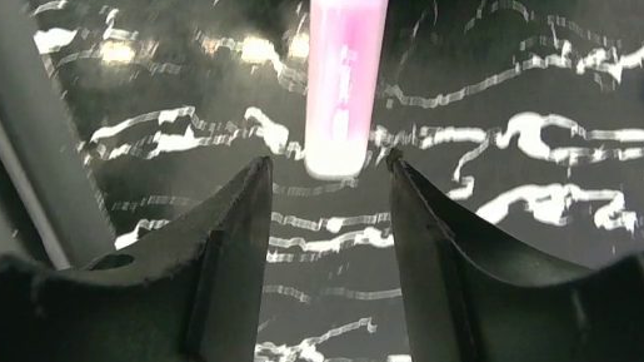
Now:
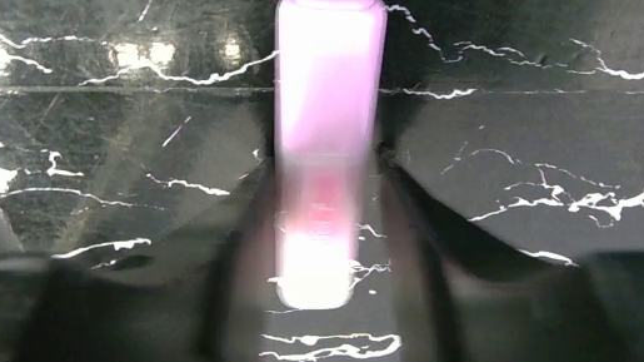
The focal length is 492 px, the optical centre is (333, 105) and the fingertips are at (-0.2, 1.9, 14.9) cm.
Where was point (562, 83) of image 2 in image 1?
out of view
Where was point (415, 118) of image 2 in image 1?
out of view
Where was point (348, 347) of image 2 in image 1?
[371, 232]
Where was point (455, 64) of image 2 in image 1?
out of view
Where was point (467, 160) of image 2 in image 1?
[487, 15]
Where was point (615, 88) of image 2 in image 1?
out of view
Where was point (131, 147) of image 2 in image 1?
[185, 4]
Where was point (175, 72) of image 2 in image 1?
out of view
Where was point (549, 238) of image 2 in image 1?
[559, 104]
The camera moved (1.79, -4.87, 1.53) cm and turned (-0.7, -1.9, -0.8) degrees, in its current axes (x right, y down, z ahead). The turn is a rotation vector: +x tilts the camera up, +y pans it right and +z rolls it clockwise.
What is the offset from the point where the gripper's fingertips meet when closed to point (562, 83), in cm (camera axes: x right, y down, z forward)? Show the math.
Match in image 1: out of view, so can't triangulate
Depth by eye ≈ 13.3 cm
Right of the camera = (x - centre x) * depth / focal length = (562 - 333) * 13.3 / 492 = 6.2 cm
Down from the camera = (y - centre y) * depth / focal length = (83 - 105) * 13.3 / 492 = -0.6 cm
From the fingertips = (right, down, depth) - fingertips = (6.2, -0.6, 13.3) - (-0.2, 1.9, 14.9) = (6.4, -2.5, -1.6) cm
Between the fingers? no
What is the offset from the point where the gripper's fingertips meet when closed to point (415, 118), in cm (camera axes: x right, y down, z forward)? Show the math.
Match in image 1: out of view, so can't triangulate
Depth by eye ≈ 14.0 cm
Right of the camera = (x - centre x) * depth / focal length = (415 - 333) * 14.0 / 492 = 2.3 cm
Down from the camera = (y - centre y) * depth / focal length = (118 - 105) * 14.0 / 492 = 0.4 cm
From the fingertips = (right, down, depth) - fingertips = (2.3, 0.4, 14.0) - (-0.2, 1.9, 14.9) = (2.5, -1.5, -0.9) cm
Between the fingers? maybe
